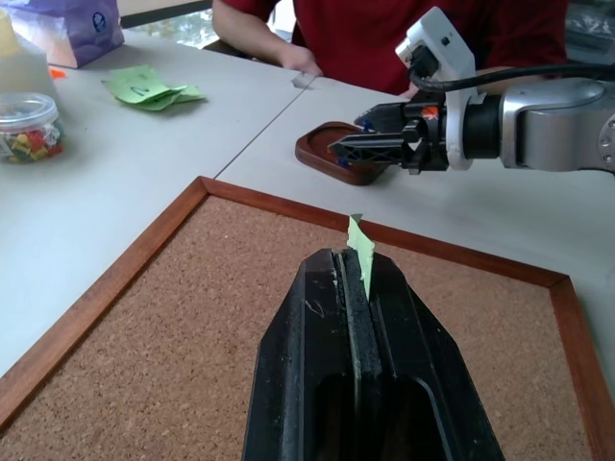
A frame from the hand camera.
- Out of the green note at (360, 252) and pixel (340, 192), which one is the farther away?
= pixel (340, 192)
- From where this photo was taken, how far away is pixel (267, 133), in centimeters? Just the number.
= 43.8
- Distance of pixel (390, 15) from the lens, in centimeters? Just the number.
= 66.5
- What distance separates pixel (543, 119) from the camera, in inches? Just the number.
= 9.8
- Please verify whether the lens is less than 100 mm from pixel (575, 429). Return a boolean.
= false
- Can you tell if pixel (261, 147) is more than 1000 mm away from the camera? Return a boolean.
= false
